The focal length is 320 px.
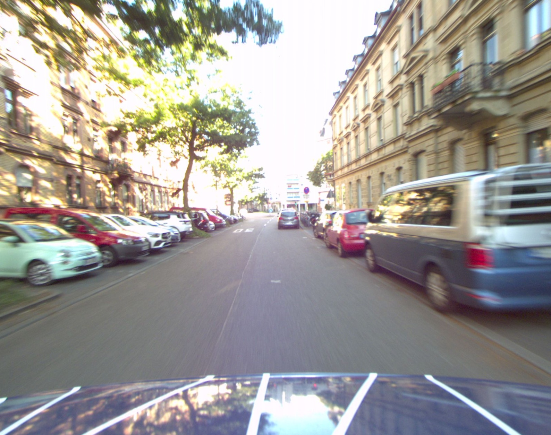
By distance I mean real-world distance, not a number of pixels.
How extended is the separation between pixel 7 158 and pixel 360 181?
963 inches

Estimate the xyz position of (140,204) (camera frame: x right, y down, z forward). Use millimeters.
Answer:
(-12853, -1253, 29591)

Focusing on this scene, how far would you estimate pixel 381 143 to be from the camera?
2233cm

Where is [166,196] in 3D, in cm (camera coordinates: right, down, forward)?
(-1312, -258, 3733)

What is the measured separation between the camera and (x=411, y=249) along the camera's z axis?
16.7 feet

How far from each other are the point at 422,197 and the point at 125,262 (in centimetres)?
821

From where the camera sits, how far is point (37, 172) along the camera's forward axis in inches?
634

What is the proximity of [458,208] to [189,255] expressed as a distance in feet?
34.9

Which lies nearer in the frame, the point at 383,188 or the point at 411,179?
the point at 411,179

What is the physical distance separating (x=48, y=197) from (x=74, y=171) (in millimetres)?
2990

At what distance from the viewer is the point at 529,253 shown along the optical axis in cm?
358

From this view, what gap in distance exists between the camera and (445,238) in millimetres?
4235

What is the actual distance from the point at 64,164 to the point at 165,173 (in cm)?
2021

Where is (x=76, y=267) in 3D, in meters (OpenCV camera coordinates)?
(-4.62, 1.16, 7.18)

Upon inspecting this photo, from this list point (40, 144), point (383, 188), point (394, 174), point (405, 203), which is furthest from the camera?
point (383, 188)

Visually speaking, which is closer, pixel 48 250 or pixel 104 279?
pixel 48 250

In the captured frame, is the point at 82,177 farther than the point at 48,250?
Yes

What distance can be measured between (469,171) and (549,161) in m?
3.02

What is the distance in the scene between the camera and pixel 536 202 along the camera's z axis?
11.9 feet

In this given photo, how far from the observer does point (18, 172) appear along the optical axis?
1510 centimetres

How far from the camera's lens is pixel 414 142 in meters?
16.6

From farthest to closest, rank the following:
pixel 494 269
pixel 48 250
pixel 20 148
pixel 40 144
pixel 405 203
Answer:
pixel 40 144, pixel 20 148, pixel 48 250, pixel 405 203, pixel 494 269

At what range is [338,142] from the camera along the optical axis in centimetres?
3377
